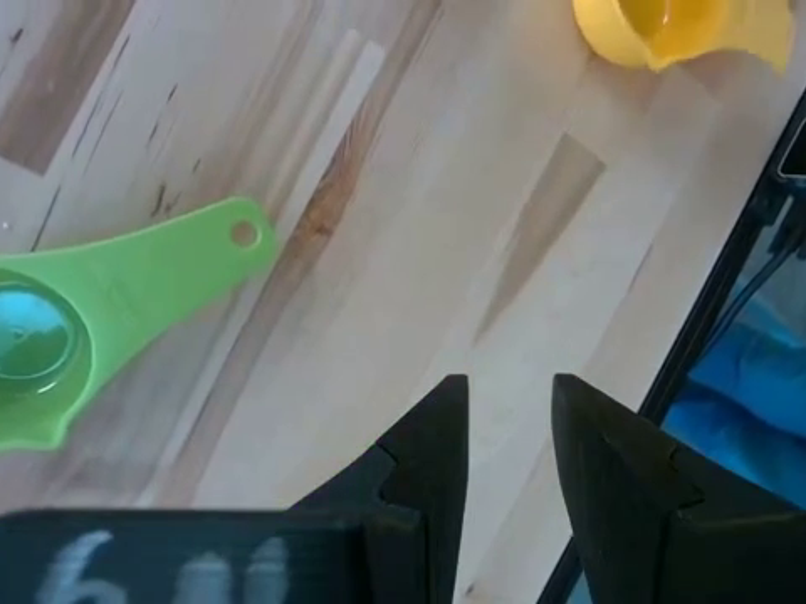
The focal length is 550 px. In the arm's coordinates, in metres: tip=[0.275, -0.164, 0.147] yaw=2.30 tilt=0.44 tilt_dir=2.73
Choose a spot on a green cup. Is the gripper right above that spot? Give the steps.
Green cup: at (27, 343)
Spot straight below the gripper: (356, 294)
Error right in the picture: about -0.127 m
Error up in the picture: about -0.011 m
Picture right, in the arm's axes = (cos(yaw), sin(yaw)) = (cos(2.30), sin(2.30)) = (-0.666, 0.746)
Picture up, in the arm's axes = (-sin(yaw), cos(yaw)) = (-0.746, -0.666)
Move = error right * picture right + error up * picture up = -0.127 * (-0.666, 0.746) + (-0.011) * (-0.746, -0.666) = (0.093, -0.087) m
New position = tip + move = (0.275, -0.164) + (0.093, -0.087) = (0.368, -0.251) m
Length of the move = sqrt(0.093^2 + (-0.087)^2) = 0.127 m
Lined up (within 0.02 m)? 0.127 >= 0.02, so no
